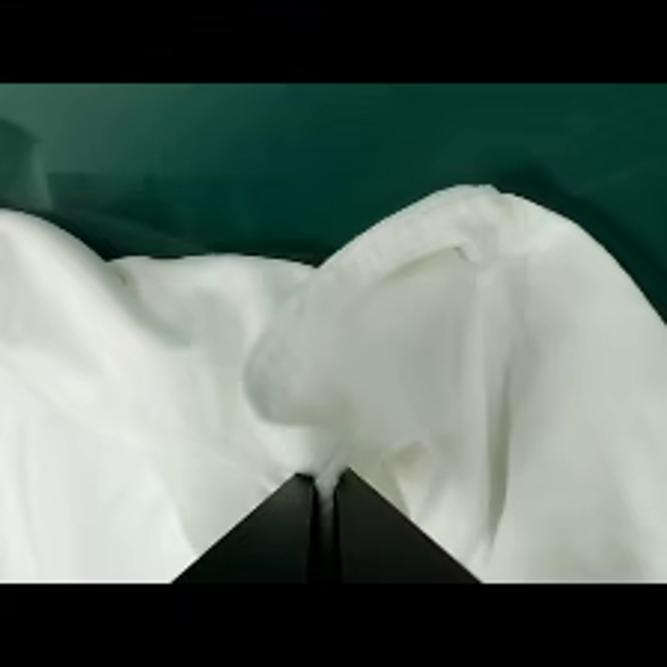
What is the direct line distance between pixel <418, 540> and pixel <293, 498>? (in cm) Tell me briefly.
About 3 cm.
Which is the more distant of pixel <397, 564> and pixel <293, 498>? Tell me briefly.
Pixel <293, 498> is the farther one.
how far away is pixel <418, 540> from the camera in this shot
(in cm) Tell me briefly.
Close to 12 cm.
